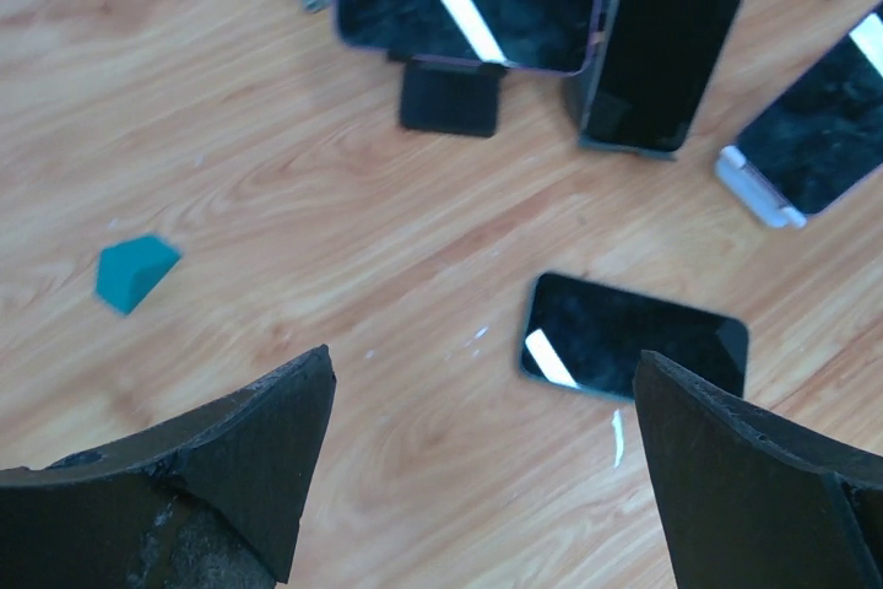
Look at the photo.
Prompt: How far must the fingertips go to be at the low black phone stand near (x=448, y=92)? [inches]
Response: 10.9 inches

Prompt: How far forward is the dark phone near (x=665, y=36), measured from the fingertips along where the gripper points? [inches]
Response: 9.3 inches

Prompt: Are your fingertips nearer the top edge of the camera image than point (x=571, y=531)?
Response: yes

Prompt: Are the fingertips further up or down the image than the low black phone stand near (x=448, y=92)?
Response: down

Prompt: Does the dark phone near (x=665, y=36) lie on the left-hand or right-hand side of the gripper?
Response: right

